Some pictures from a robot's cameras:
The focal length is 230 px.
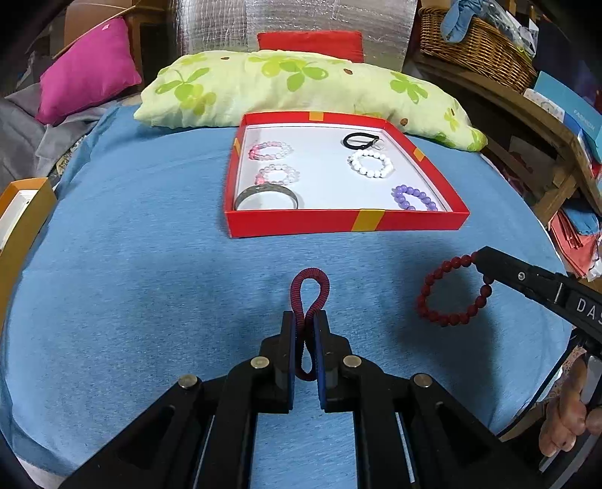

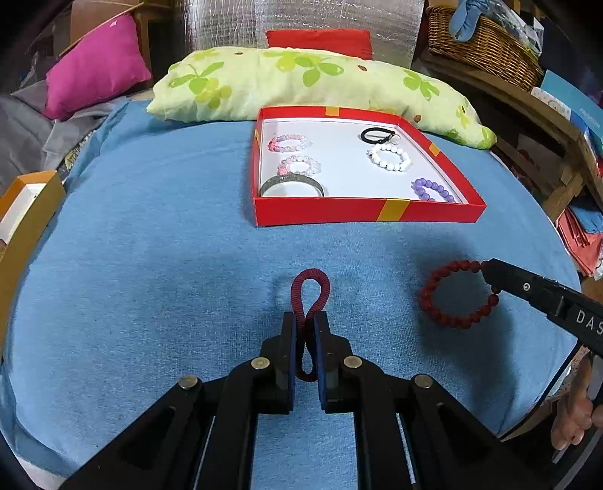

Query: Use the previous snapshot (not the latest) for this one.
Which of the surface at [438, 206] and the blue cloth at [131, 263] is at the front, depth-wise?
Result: blue cloth at [131, 263]
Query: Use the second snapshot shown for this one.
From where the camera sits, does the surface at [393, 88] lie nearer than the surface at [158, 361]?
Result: no
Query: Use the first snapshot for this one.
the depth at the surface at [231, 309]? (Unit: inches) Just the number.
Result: 6.4
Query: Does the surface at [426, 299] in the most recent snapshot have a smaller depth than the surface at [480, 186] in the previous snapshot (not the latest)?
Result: yes
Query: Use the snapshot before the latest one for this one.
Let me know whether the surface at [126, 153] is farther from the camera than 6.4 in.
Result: yes
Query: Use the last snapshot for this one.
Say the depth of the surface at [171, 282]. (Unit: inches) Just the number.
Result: 6.4
